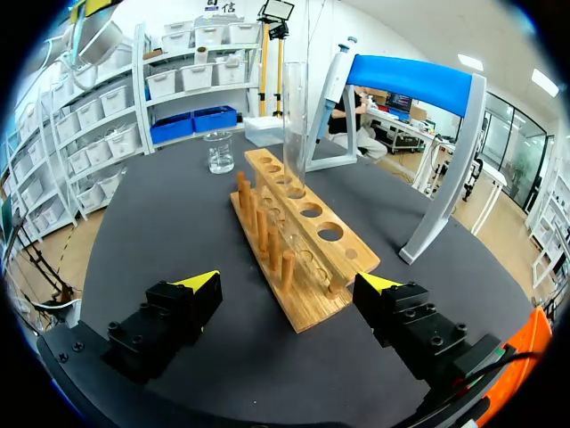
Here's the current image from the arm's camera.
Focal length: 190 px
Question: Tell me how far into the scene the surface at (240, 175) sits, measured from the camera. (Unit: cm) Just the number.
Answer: 24.4

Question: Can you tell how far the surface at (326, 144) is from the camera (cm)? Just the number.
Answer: 57.2

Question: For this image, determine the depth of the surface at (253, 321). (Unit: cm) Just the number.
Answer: 16.2

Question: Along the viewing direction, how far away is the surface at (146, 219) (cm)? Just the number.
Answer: 27.0

